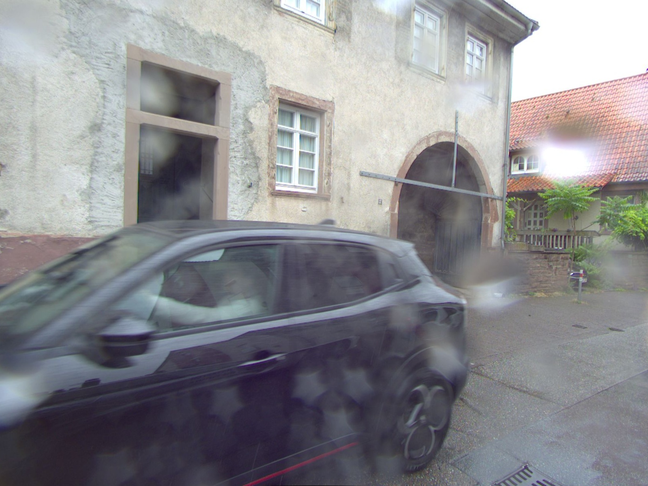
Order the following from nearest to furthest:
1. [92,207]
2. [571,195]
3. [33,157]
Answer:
[33,157]
[92,207]
[571,195]

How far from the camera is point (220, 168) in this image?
6.07m

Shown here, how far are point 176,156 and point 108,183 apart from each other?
7.98 feet

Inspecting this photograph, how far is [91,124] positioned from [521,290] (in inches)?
447

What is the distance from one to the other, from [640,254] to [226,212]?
16.3 m

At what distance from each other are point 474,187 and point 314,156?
19.6 feet

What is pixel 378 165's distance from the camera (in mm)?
8182

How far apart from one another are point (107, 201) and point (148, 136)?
253 centimetres

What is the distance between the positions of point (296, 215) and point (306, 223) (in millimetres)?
249

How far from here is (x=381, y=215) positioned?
8349 mm

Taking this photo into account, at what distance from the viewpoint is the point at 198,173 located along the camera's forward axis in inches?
302

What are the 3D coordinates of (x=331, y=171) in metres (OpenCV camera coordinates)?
(0.13, -1.28, 7.47)

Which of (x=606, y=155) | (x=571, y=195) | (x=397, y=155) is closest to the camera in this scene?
(x=397, y=155)

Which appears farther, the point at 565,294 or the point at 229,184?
the point at 565,294

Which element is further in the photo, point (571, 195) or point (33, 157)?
point (571, 195)

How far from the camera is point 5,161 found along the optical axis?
446cm

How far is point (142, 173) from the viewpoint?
23.2 ft

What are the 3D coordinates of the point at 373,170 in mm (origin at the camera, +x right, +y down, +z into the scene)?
(1009, -1419, 8157)

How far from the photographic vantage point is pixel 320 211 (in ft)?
24.1

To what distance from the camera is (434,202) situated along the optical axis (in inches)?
481

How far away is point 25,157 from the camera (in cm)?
457

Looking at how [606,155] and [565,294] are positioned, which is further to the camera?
[606,155]

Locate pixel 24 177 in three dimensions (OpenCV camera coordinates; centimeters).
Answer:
(-348, -73, 457)
